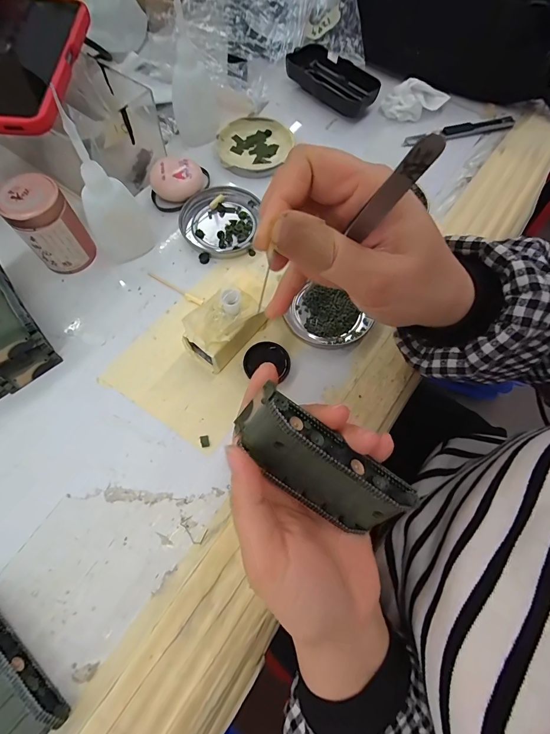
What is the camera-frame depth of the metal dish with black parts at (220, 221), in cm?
32.6
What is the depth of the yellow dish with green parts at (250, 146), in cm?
36.2
